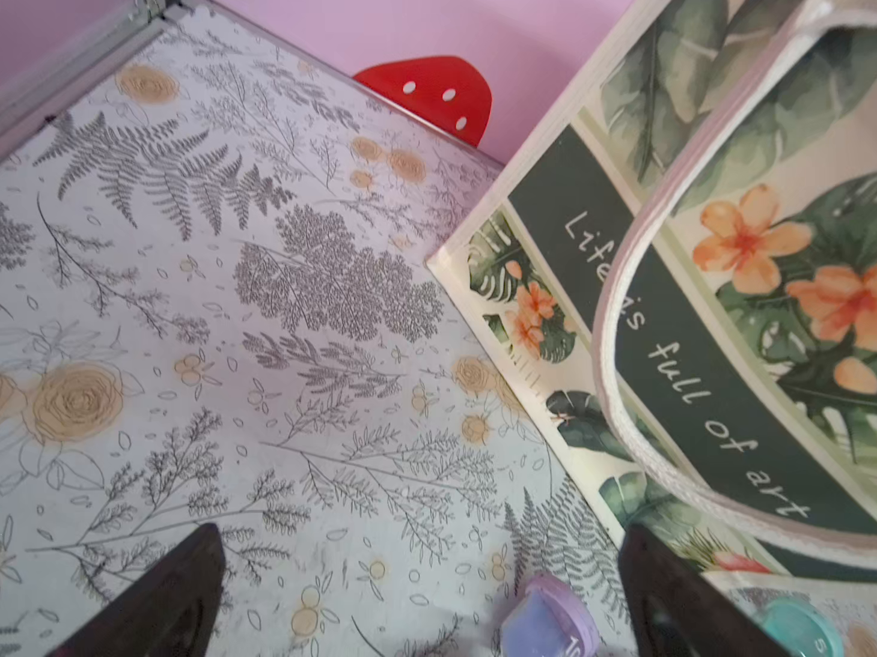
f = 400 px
how far in front of the tool tip is the canvas bag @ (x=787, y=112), along the approach
[a] 5.2 cm
[b] 11.2 cm
b

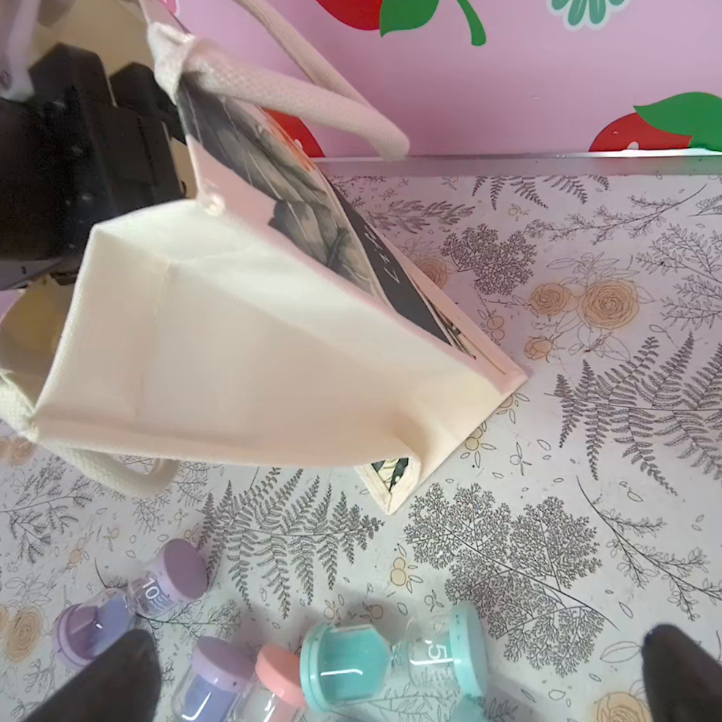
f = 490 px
how far in front of the tool tip is the bag handle @ (x=329, y=103), along the approach
[a] 14.8 cm
[b] 29.3 cm
a

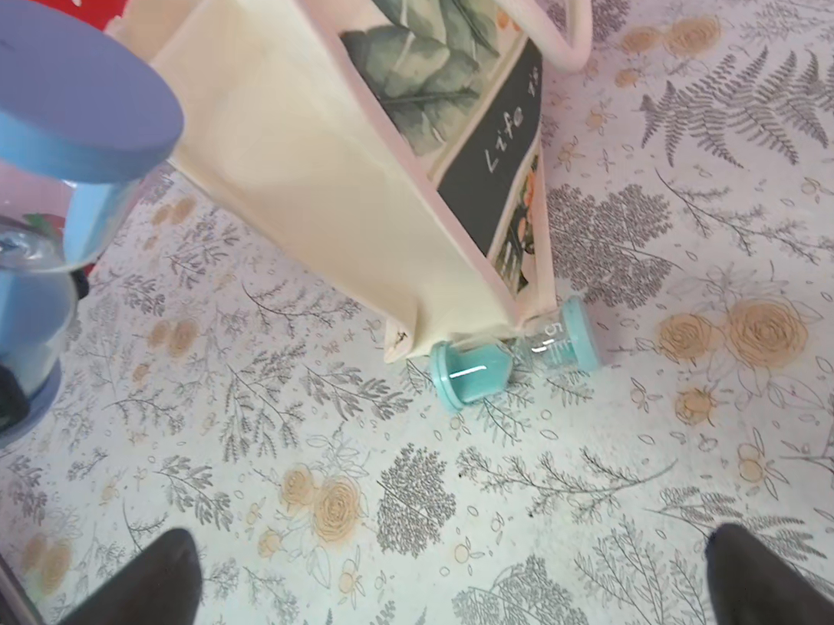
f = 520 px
how far in front of the tool tip is the bag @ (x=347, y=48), along the approach
[a] 15.5 cm
[b] 9.2 cm
a

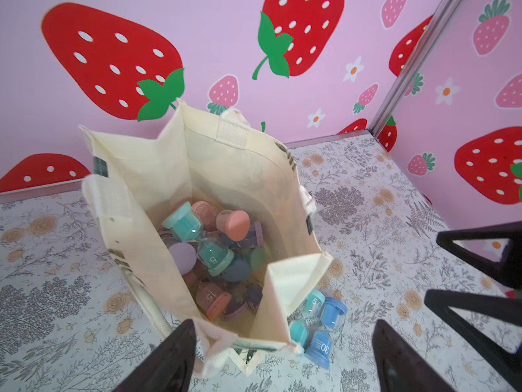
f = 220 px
how far in front of the tool tip is the canvas bag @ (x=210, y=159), along the approach
[a] 11.3 cm
[b] 52.5 cm
[c] 24.4 cm
[d] 5.3 cm
c

